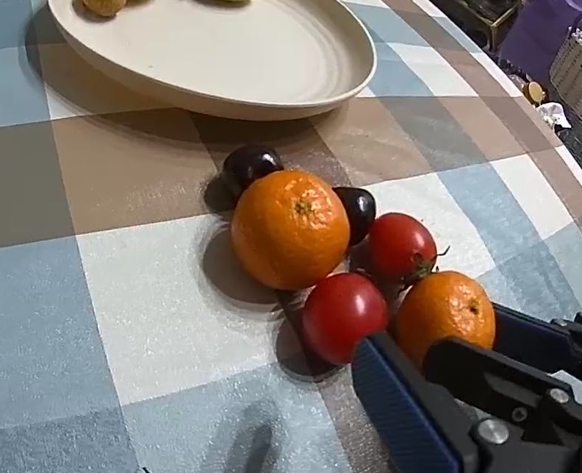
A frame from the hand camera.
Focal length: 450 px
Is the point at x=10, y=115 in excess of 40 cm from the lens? no
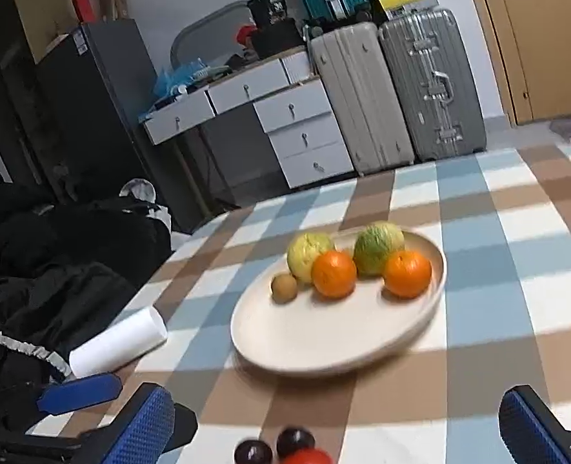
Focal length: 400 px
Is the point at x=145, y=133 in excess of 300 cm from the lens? no
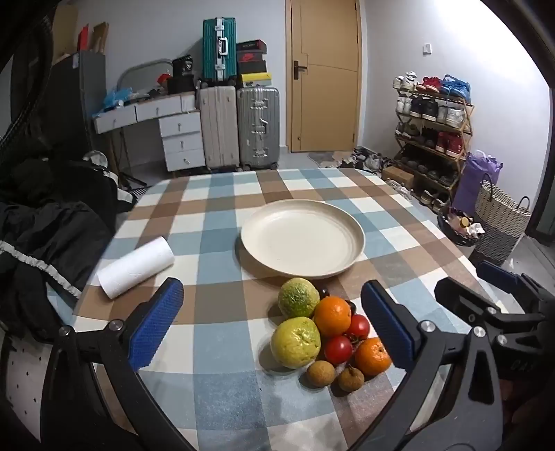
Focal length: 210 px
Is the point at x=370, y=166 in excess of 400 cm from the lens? no
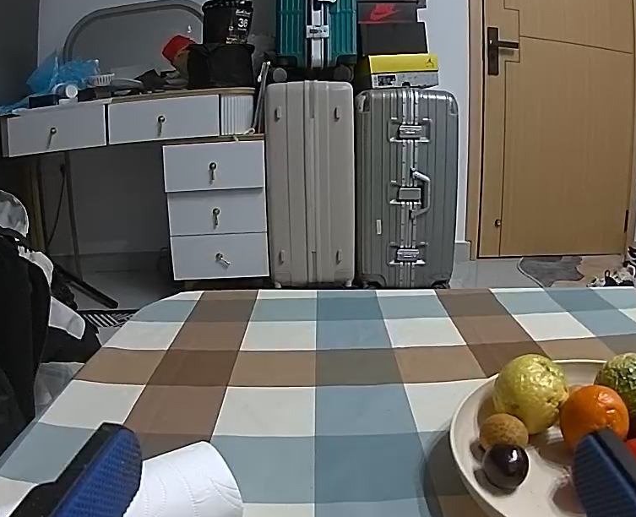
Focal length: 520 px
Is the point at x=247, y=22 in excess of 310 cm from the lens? no
